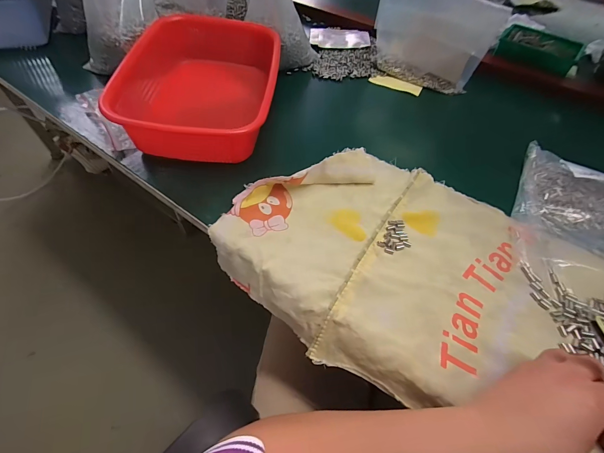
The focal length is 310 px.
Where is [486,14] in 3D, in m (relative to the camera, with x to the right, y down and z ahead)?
(0.286, -0.328, 0.476)

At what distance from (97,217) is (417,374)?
3.940 ft

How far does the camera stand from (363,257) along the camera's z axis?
1.147 ft

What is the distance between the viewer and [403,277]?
0.338m

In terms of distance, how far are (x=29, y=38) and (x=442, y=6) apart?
0.755 metres

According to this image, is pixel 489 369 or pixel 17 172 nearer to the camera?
pixel 489 369

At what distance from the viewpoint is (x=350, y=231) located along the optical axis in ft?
1.229

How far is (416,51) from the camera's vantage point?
0.576m

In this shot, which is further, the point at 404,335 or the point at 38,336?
the point at 38,336

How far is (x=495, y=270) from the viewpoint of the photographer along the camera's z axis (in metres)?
0.353

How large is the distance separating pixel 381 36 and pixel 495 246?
44.1 centimetres

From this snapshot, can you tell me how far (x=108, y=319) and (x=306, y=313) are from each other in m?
0.964

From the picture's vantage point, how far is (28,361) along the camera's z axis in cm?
93.0

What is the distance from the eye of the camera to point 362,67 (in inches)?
24.22

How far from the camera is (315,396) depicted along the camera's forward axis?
40.7cm

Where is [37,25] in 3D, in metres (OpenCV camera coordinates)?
(-0.490, -0.373, 0.570)

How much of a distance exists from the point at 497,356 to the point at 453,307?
0.186ft

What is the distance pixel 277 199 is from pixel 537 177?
368 millimetres

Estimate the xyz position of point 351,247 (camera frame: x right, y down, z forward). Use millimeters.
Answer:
(58, 25, 359)

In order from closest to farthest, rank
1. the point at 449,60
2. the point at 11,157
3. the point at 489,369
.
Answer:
the point at 489,369 < the point at 449,60 < the point at 11,157

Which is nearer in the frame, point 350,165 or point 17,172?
point 350,165

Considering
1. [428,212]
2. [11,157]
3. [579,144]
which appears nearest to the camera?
[428,212]

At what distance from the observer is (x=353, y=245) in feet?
1.183
